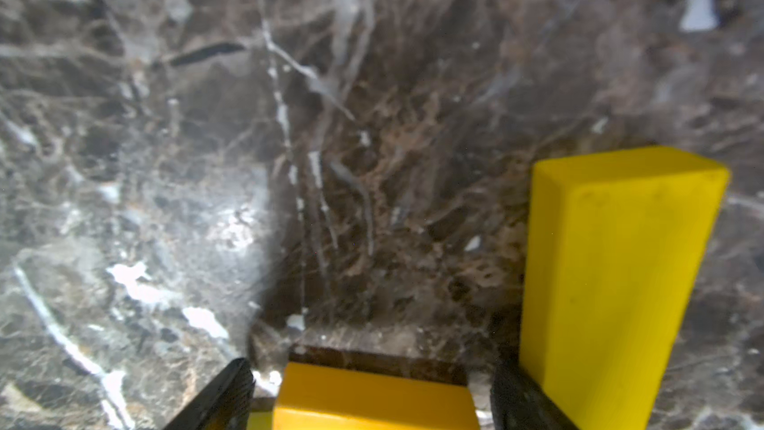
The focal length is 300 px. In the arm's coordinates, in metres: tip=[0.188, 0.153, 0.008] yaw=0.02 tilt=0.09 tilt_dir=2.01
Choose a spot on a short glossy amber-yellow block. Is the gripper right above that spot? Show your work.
Short glossy amber-yellow block: pixel (375, 415)
Going straight down, the gripper lands at: (371, 369)
Error right in the image ≈ 0.002 m
Error up in the image ≈ -0.003 m
Image right, in the arm's axes = (cos(yaw), sin(yaw)) = (cos(0.02), sin(0.02)) = (1.000, 0.020)
Image up, in the arm's axes = (-sin(yaw), cos(yaw)) = (-0.020, 1.000)
Move = error right × image right + error up × image up = 0.002 × (1.000, 0.020) + (-0.003) × (-0.020, 1.000) = (0.002, -0.003) m
Target = tip + move = (0.188, 0.153) + (0.002, -0.003) = (0.190, 0.150) m
Distance to move = √(0.002² + (-0.003)²) = 0.004 m
Lined up (within 0.02 m)? 0.004 < 0.02, so yes
